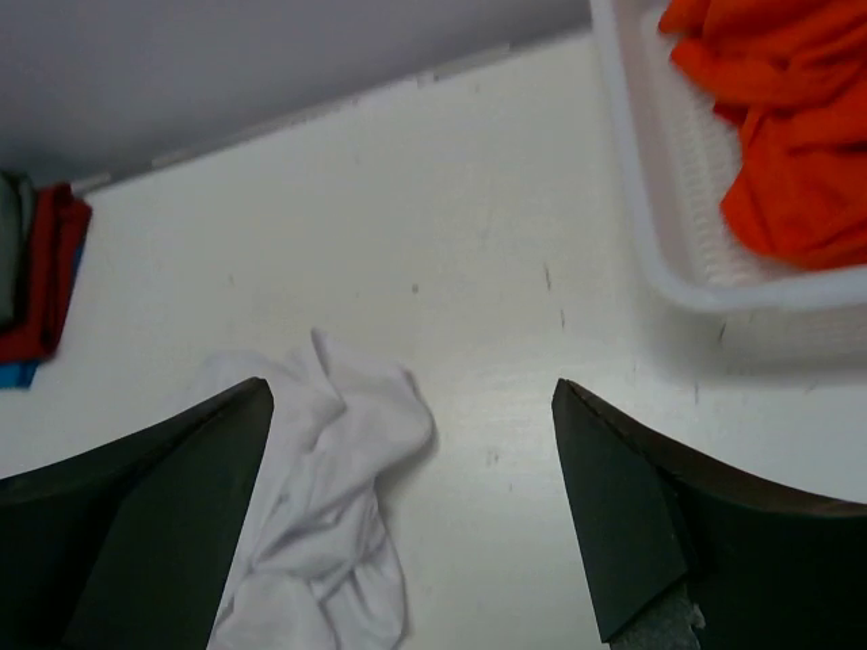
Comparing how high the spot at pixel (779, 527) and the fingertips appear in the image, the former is lower.
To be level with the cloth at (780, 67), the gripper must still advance 11 in.
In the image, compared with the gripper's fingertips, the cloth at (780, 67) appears higher.
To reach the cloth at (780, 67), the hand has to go right.
